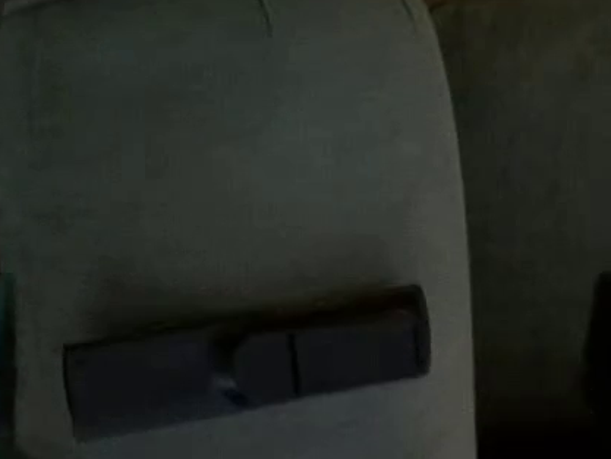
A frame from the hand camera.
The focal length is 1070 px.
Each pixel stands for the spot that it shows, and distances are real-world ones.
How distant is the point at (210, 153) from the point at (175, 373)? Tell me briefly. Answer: Best guess: 11.2 cm.
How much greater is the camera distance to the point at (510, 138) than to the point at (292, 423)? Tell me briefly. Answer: by 31.5 cm
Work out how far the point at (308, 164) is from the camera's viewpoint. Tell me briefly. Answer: 56.0 cm.
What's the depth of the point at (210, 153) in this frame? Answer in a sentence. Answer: That's 54.5 cm.
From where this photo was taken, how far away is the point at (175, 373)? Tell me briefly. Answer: Maybe 54.1 cm.
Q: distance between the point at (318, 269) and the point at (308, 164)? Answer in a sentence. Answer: I get 5.4 cm.
